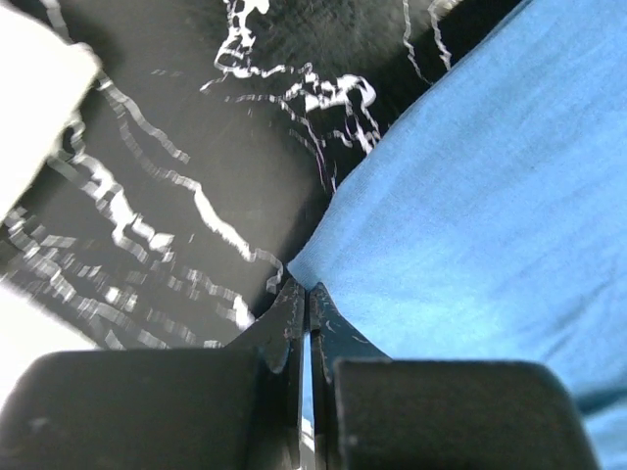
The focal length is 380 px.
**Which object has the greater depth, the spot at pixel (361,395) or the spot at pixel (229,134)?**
The spot at pixel (229,134).

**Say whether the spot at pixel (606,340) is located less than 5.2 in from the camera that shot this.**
No.

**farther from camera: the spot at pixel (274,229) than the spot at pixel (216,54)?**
Yes.

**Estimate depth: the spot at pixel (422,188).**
6.8 in.

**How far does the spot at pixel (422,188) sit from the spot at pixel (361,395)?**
6.0 in.

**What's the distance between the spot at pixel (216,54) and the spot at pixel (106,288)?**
6.3 in.

